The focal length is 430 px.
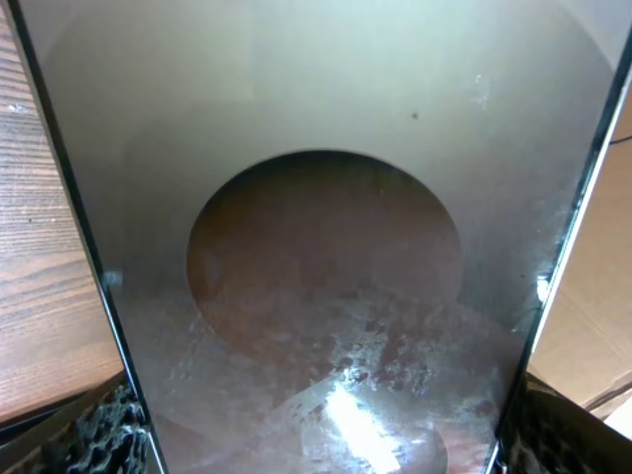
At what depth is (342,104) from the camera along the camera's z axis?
0.207 ft

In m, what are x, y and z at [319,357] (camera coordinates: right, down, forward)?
(0.001, 0.026, 0.092)

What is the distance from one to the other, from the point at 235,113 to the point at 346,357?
0.055m

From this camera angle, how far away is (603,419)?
0.905 m

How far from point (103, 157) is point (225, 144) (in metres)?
0.022

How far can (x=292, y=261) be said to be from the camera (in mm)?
80

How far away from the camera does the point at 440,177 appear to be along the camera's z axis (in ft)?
0.224

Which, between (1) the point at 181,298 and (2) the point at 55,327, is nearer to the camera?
(1) the point at 181,298

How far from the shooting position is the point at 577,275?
2.967ft

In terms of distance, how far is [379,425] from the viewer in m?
0.102

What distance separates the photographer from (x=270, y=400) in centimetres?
9.6

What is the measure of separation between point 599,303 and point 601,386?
0.186 metres

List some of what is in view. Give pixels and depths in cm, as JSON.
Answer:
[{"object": "phone", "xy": [331, 237], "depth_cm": 7.7}]

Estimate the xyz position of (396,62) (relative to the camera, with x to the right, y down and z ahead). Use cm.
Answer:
(1.2, -2.5, 6.0)

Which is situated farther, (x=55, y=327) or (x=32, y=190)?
(x=55, y=327)

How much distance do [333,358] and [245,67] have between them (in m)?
0.061

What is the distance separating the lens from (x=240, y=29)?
0.064 meters

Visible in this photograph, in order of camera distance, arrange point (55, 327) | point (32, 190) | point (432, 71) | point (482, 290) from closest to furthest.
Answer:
point (432, 71)
point (482, 290)
point (32, 190)
point (55, 327)
